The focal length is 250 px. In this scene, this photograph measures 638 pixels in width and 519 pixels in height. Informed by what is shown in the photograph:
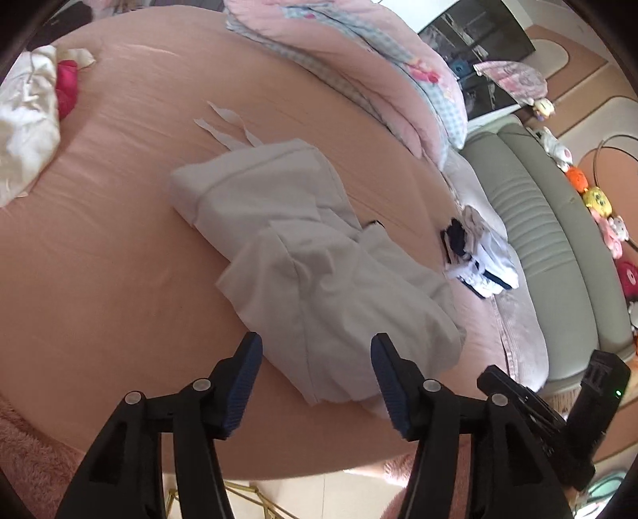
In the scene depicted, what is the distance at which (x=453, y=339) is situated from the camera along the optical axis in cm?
17.9

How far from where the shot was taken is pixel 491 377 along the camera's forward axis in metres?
0.170

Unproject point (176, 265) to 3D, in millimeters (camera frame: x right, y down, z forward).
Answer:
(-114, -6, 178)

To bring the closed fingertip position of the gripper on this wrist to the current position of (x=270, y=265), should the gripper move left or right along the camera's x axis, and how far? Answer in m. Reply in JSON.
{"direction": "left", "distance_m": 0.029}

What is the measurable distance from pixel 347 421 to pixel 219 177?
253 mm

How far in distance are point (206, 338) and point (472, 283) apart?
56.4 centimetres

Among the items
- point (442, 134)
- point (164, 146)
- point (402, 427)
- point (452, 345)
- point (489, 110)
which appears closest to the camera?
point (402, 427)

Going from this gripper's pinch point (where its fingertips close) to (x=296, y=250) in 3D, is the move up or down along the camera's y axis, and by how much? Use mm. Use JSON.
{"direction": "up", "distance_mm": 49}

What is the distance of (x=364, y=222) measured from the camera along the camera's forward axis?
1.177 feet

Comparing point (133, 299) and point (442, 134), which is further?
point (442, 134)

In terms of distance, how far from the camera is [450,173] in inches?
35.16

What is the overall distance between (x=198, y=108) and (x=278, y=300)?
309mm

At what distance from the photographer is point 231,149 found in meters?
0.266

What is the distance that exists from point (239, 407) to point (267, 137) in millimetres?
349

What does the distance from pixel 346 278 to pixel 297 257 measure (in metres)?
0.038

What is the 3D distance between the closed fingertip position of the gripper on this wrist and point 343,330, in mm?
34

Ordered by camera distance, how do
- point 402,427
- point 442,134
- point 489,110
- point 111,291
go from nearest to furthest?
point 402,427 < point 111,291 < point 442,134 < point 489,110

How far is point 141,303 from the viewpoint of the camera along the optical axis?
0.491 ft

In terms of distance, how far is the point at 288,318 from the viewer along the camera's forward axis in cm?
16.4

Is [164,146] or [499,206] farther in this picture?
[499,206]

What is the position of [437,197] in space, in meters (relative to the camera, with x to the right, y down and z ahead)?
(0.380, -0.235, 0.670)

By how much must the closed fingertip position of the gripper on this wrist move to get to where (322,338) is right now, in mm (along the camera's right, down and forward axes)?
(5, 10, 34)

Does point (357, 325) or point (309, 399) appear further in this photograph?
point (309, 399)

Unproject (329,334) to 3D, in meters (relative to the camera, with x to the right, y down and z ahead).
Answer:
(0.009, 0.042, 0.163)

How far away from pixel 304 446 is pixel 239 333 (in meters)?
0.114

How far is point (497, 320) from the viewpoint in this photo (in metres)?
0.567

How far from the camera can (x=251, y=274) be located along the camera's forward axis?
16.2cm
